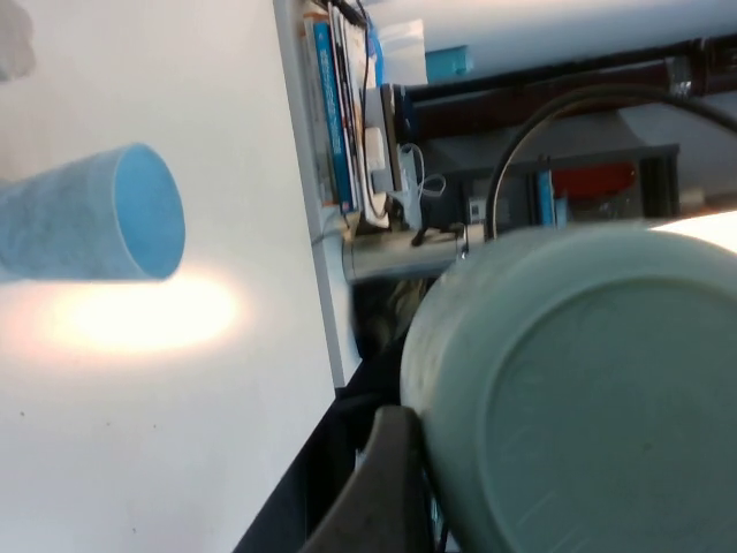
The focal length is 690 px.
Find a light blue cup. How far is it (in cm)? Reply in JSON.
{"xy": [100, 218], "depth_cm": 36.4}
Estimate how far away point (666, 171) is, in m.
2.065
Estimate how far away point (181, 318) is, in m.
0.586
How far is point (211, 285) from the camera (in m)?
0.646
